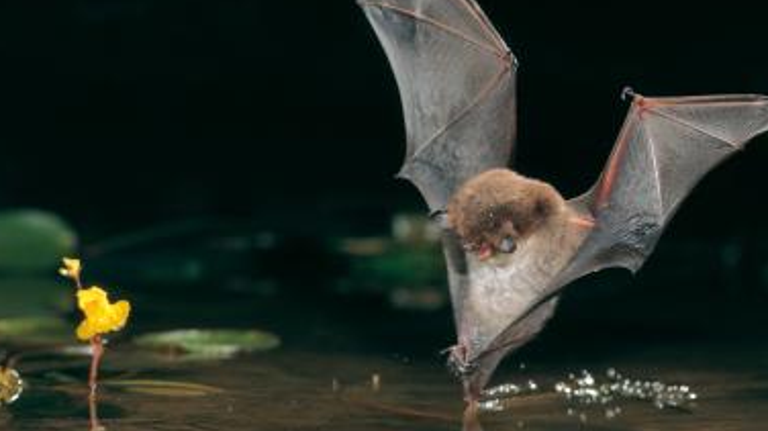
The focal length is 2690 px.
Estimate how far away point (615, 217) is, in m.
0.84
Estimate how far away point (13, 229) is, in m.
1.23
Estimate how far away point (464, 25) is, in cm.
89.4
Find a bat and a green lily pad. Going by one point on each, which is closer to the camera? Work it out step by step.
Bat: pixel (478, 148), depth: about 88.5 cm
Green lily pad: pixel (207, 342), depth: about 98.3 cm
Depths: 88.5 < 98.3
Closer: bat
